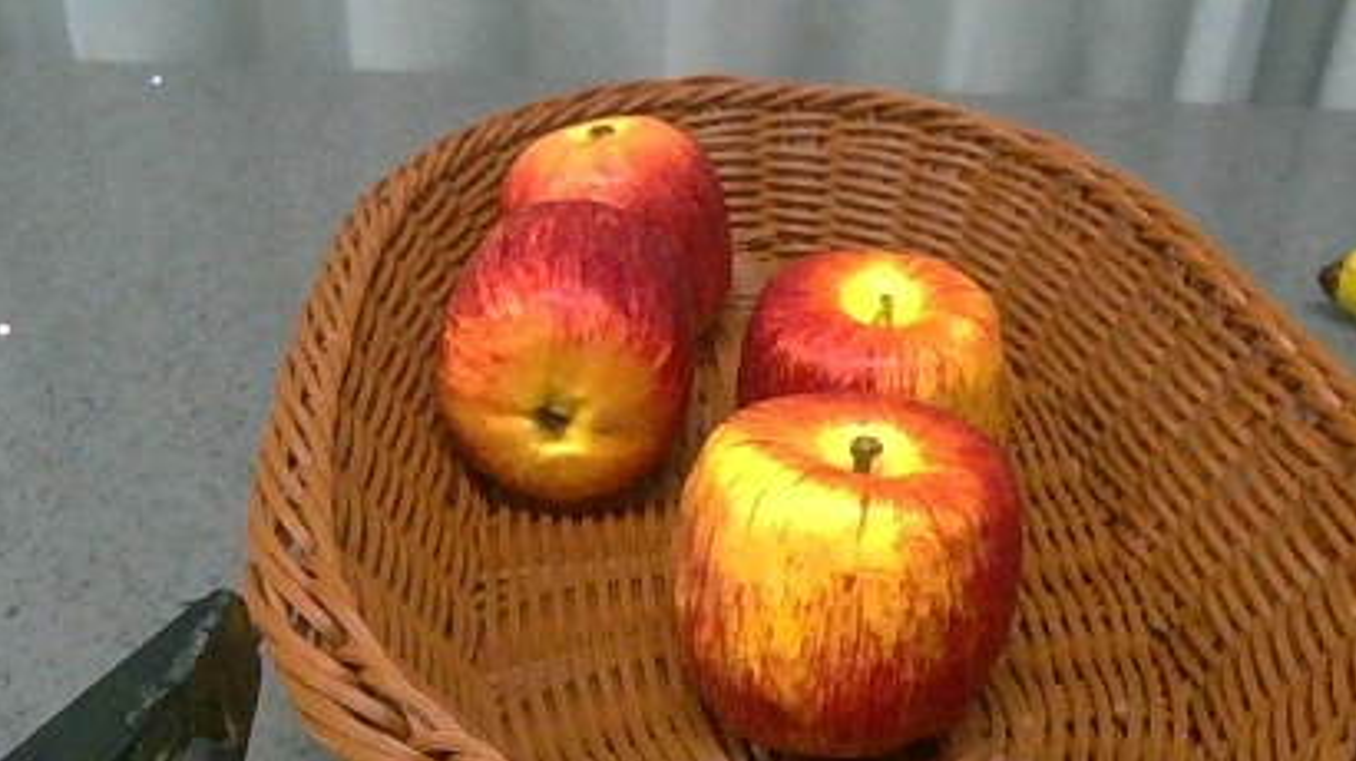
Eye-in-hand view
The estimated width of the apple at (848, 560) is 0.063 m.
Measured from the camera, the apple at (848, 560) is 0.228 m away.
